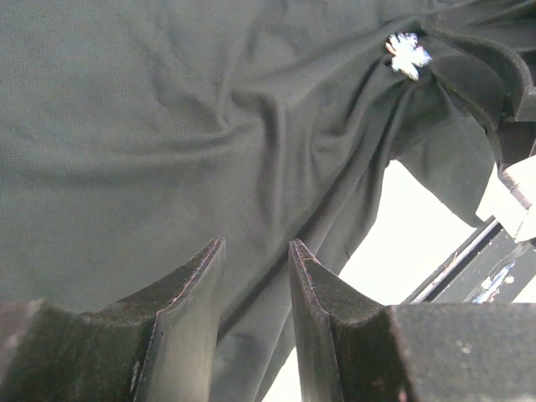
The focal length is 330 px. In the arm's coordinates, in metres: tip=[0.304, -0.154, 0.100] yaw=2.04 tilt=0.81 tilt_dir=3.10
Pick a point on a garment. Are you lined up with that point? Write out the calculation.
Garment: pixel (168, 126)
Going straight down, the gripper lands at: (205, 211)
Gap right in the image ≈ -0.022 m
Gap up in the image ≈ 0.057 m
Image right, in the arm's axes = (cos(yaw), sin(yaw)) = (cos(2.04), sin(2.04)) = (-0.452, 0.892)
Image up, in the arm's axes = (-sin(yaw), cos(yaw)) = (-0.892, -0.452)
Move = gap right * image right + gap up * image up = -0.022 * (-0.452, 0.892) + 0.057 * (-0.892, -0.452) = (-0.041, -0.045) m
New position = tip + move = (0.304, -0.154) + (-0.041, -0.045) = (0.263, -0.199) m
Length of the move = sqrt((-0.041)^2 + (-0.045)^2) = 0.061 m
Lined up (within 0.02 m)? 0.061 >= 0.02, so no
